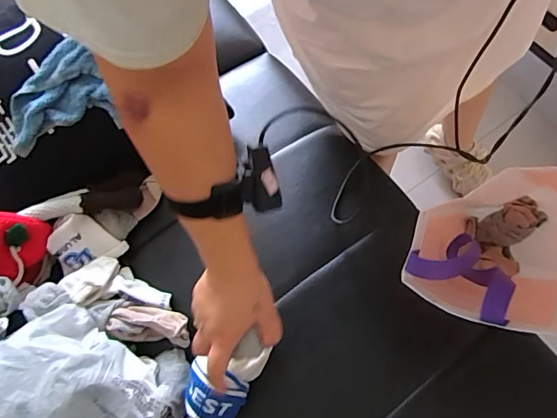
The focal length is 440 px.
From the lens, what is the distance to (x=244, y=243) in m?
0.455

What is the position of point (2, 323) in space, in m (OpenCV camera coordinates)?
(-0.323, 0.135, 0.557)

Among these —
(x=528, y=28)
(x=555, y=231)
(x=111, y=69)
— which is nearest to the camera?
(x=111, y=69)

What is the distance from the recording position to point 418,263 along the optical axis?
0.485m

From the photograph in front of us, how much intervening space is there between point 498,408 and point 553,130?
772 millimetres

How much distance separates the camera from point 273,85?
2.712 ft

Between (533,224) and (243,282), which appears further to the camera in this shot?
(533,224)

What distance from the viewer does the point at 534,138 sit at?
1.075 m

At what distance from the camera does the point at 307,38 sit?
0.526 meters

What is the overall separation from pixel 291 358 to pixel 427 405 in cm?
19.1

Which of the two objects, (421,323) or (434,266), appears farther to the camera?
(421,323)

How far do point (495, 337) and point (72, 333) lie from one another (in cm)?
56.5

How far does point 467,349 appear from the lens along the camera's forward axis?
600 millimetres

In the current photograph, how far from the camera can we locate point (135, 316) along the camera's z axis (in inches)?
23.56

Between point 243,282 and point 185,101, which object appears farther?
point 243,282

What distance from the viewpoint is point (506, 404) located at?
22.73 inches

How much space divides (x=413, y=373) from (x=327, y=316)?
0.463 feet

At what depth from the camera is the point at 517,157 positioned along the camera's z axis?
1.096 meters

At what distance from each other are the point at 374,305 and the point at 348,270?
0.211ft

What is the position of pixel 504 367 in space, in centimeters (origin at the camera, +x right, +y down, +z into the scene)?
(31.4, 22.1, 59.5)

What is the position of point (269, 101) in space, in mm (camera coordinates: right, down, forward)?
(-14, -192, 794)

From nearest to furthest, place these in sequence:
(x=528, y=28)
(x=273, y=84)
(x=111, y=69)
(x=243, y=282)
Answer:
(x=111, y=69) → (x=243, y=282) → (x=528, y=28) → (x=273, y=84)

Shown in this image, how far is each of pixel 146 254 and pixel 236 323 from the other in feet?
0.856
